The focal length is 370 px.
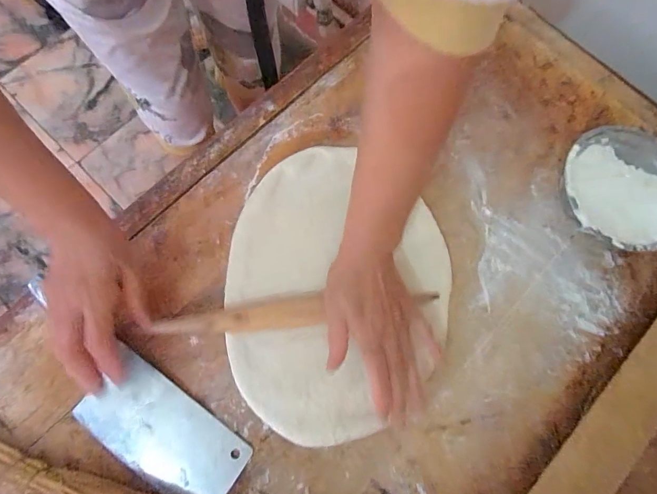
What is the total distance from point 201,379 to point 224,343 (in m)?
0.04

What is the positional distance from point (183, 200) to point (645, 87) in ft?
2.17

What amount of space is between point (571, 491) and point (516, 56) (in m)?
0.51

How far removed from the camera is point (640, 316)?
1.387 feet

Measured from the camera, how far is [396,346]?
0.35m

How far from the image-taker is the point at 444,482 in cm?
37.4

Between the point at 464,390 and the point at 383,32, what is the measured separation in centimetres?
35.4

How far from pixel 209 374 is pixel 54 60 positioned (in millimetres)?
1338

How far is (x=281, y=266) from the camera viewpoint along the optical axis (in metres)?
0.42

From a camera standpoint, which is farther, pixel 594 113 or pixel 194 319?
pixel 594 113

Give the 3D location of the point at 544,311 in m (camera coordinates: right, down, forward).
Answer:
(0.249, 0.075, 0.425)

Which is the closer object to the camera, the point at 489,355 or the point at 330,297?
the point at 330,297

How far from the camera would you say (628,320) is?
1.382ft

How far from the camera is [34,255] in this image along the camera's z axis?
105.0 cm

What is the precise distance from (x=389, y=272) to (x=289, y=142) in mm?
220

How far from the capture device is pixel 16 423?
0.38 meters

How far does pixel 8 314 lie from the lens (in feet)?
1.41

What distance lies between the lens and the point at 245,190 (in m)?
0.45

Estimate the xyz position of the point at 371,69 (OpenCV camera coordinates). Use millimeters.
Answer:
(32, -132, 279)

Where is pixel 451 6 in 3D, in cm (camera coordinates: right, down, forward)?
(7.4, -14.4, 22.4)

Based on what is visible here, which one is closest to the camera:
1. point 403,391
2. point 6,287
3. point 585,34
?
point 403,391

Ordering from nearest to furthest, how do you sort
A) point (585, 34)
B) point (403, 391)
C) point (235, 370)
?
1. point (403, 391)
2. point (235, 370)
3. point (585, 34)

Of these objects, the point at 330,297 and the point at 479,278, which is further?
the point at 479,278
